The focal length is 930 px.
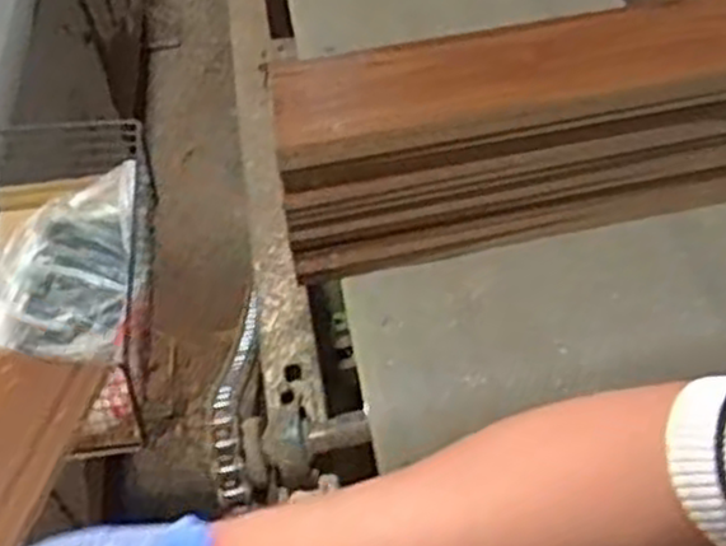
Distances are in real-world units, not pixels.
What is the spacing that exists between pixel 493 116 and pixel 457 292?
0.536 feet

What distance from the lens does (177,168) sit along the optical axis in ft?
6.721

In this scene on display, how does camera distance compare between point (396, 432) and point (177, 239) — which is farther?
point (177, 239)

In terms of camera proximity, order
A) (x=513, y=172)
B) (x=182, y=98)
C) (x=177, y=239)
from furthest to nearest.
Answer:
1. (x=182, y=98)
2. (x=177, y=239)
3. (x=513, y=172)

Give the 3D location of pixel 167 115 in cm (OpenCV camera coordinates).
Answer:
(-45.5, -37.0, 221.0)

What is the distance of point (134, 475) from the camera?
153.2cm

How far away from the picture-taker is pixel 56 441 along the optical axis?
46.8cm

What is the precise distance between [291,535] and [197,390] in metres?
1.271

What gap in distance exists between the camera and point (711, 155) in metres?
0.805

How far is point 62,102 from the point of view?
1573 millimetres

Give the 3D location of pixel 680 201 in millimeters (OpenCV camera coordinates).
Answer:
(295, -65, 839)

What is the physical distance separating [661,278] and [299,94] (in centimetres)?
35.0

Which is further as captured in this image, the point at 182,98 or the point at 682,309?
the point at 182,98

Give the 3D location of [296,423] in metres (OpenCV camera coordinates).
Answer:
(-0.053, 0.123, 0.787)

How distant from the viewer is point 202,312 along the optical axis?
1.879 meters

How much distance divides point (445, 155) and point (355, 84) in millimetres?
101

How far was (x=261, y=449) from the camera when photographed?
760 millimetres

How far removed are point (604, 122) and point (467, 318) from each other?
0.654 ft

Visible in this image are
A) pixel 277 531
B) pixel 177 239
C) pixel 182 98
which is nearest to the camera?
pixel 277 531

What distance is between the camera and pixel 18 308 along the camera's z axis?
28.07 inches

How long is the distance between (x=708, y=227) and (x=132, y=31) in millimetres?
1751

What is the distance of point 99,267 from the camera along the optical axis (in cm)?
75.3

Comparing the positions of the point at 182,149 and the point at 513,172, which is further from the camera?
the point at 182,149
